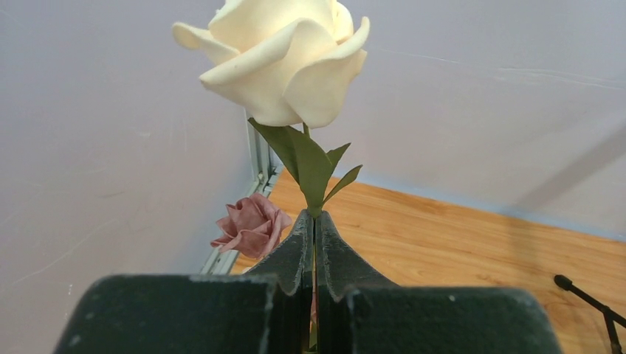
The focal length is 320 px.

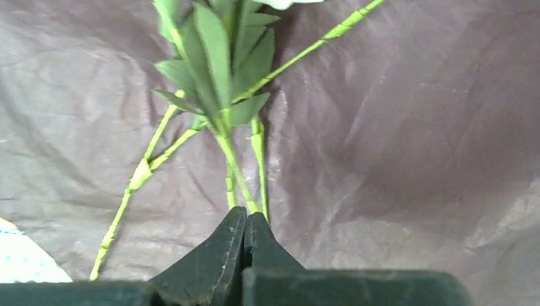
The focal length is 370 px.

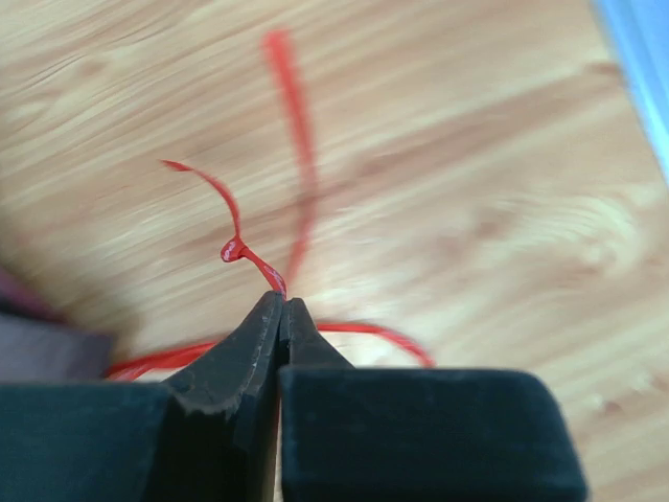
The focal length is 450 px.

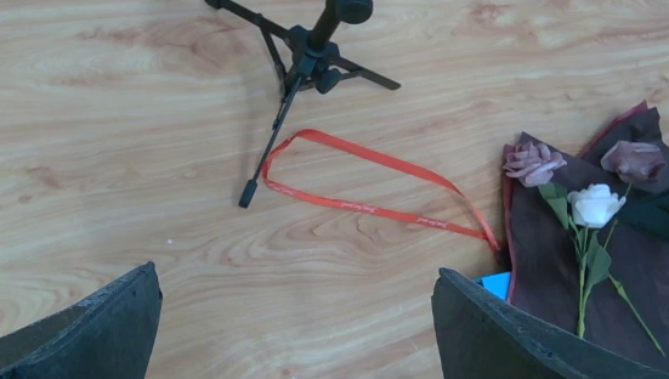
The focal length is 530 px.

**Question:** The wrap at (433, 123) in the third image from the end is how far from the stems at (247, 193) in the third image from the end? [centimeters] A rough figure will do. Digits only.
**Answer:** 10

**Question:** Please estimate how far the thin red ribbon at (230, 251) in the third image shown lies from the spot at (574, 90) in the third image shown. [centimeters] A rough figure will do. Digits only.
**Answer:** 21

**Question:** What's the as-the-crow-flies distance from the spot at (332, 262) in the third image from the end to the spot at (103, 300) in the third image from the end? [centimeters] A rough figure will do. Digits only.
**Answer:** 18

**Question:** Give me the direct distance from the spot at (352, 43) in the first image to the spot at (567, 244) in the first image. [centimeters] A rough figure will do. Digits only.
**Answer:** 57

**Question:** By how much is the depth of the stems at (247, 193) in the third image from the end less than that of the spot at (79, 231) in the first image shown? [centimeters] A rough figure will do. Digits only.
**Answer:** 6

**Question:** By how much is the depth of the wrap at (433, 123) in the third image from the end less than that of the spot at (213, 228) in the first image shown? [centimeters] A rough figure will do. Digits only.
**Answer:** 32

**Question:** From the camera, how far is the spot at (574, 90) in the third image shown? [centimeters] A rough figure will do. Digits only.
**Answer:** 25

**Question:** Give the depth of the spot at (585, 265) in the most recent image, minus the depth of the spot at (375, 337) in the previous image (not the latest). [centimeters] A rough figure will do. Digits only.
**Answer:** 24

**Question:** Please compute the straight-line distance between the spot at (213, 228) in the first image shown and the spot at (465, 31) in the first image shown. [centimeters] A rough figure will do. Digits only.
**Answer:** 44

